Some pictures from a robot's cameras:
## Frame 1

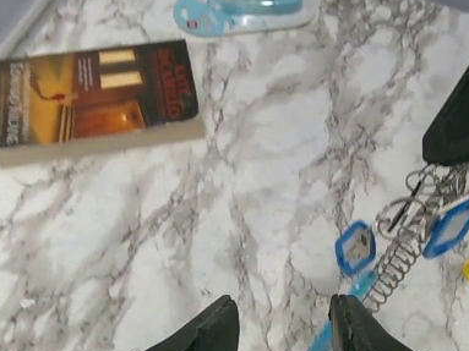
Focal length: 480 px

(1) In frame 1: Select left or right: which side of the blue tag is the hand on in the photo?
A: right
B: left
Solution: B
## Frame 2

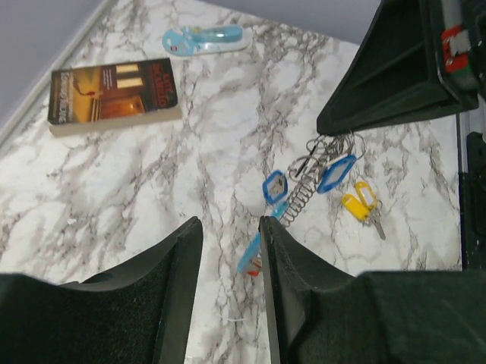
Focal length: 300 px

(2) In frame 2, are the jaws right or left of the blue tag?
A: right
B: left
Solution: B
